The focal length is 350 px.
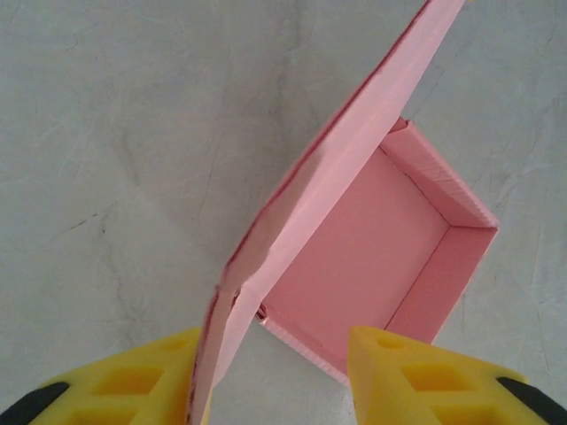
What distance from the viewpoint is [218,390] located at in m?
0.22

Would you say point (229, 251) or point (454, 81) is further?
point (454, 81)

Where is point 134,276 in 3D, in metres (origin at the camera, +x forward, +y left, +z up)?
(0.219, 0.091, -0.040)

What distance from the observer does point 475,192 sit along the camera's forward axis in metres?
0.30

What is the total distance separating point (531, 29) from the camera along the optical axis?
36.5 cm

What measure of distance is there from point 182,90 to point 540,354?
0.36m

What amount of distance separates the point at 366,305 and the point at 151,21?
10.26 inches

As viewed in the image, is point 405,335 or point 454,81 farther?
point 454,81

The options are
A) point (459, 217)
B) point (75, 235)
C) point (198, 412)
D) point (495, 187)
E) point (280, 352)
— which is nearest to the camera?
point (198, 412)

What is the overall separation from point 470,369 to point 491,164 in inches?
12.03

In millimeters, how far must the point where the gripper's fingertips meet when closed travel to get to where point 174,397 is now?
37

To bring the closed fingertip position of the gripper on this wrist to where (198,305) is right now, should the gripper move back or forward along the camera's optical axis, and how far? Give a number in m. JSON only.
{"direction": "forward", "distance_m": 0.134}

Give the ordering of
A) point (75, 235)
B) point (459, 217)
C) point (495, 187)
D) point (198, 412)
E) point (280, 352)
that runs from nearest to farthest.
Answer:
point (198, 412), point (75, 235), point (280, 352), point (459, 217), point (495, 187)

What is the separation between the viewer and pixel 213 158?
0.25m

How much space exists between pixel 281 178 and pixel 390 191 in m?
0.08

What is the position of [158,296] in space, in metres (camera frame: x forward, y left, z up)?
(0.221, 0.077, -0.053)

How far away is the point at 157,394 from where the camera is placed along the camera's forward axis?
6.0 cm

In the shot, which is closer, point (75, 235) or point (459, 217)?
point (75, 235)

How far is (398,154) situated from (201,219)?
148mm

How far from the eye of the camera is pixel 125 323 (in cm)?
21.3

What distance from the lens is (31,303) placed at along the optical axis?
0.20 metres

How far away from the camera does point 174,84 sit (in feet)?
0.81

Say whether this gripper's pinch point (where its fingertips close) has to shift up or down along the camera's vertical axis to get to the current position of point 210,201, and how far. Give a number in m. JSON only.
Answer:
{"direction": "up", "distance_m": 0.044}

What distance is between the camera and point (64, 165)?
21.9 cm

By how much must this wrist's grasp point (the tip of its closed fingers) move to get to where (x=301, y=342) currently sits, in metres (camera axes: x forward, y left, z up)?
(0.103, -0.012, -0.037)

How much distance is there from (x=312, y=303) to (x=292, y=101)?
0.15 m

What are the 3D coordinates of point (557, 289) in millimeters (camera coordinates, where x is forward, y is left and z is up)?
(311, -253, -69)
